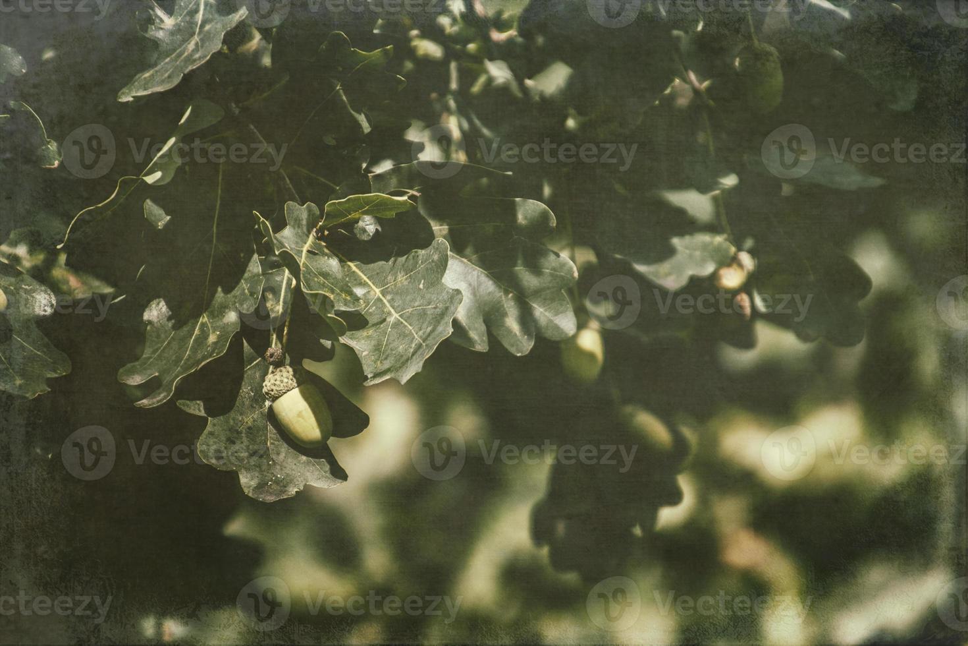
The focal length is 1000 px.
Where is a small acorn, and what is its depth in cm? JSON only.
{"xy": [298, 407], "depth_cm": 30.9}
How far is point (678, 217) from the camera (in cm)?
32.2
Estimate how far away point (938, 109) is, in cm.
33.2
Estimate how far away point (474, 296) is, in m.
0.31
